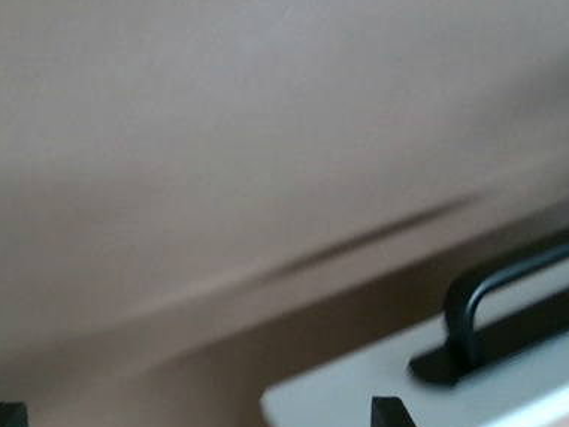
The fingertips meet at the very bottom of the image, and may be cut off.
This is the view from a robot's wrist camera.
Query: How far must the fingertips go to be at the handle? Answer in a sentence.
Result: The gap is 0.123 metres.
